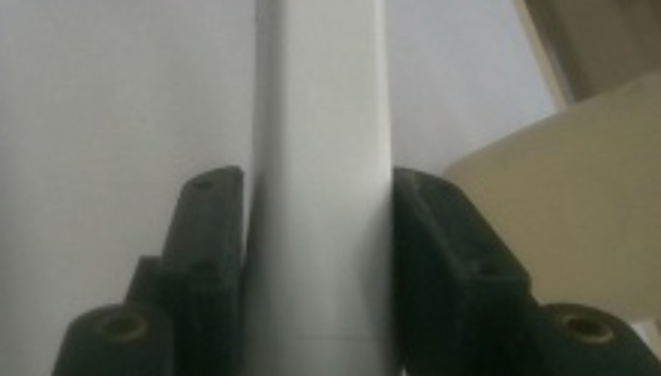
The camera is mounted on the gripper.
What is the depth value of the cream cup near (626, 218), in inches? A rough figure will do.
9 in
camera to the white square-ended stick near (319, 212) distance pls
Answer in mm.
80 mm
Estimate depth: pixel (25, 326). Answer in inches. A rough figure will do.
6 in
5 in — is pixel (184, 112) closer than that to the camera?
no
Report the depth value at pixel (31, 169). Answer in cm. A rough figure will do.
16 cm
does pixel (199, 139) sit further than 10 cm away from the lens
yes
